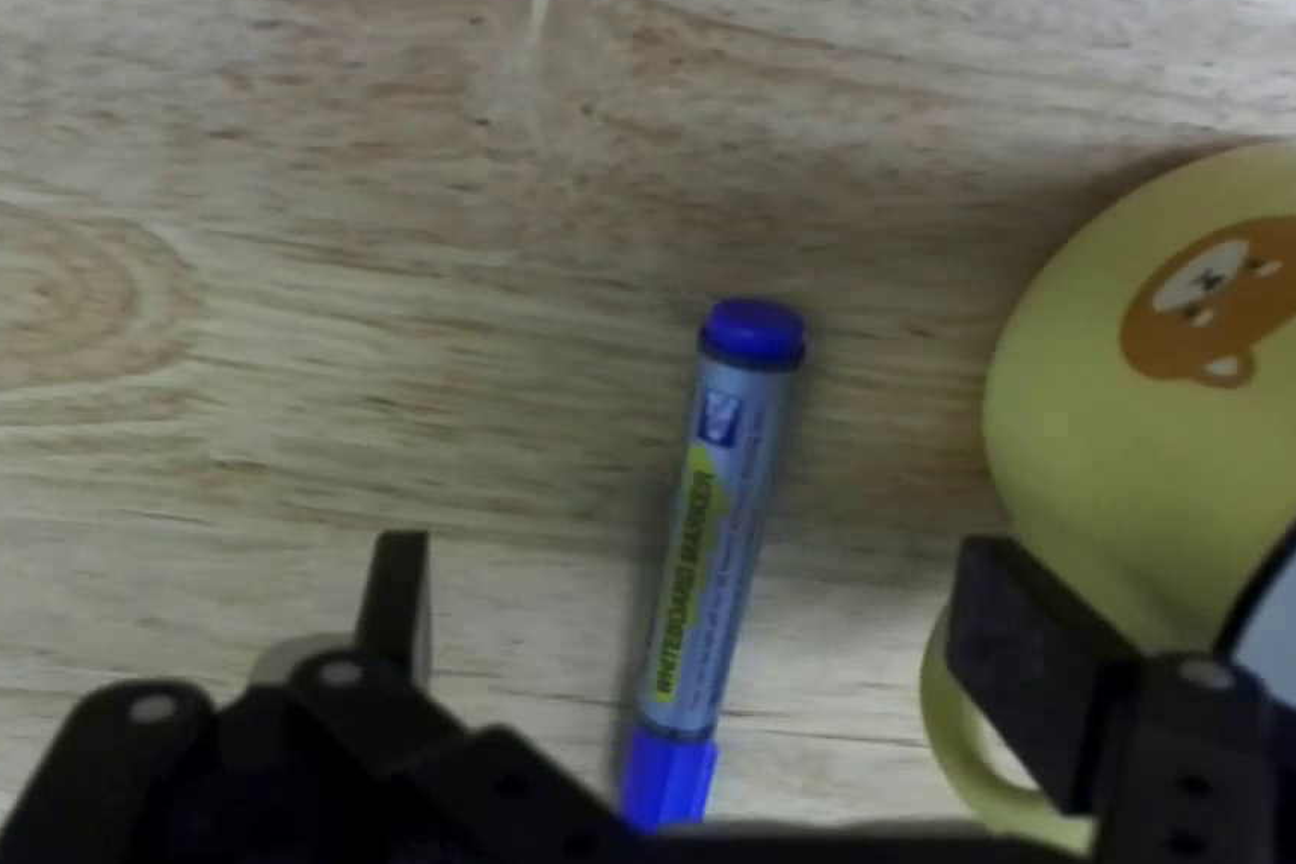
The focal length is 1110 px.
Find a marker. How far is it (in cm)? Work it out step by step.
Position in the image: (707, 556)
Opposite edges: (667, 556), (755, 573)
Size in the image = √((755 − 667)² + (573 − 556)²) = 90 px
True size ≈ 1.8 cm
Depth = focal length × true size / size in the image = 1110 × 1.8 / 90 = 22.2 cm
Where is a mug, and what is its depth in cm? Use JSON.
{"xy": [1168, 465], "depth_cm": 14.9}
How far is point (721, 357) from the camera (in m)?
0.197
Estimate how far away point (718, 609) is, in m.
0.221
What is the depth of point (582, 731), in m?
0.253
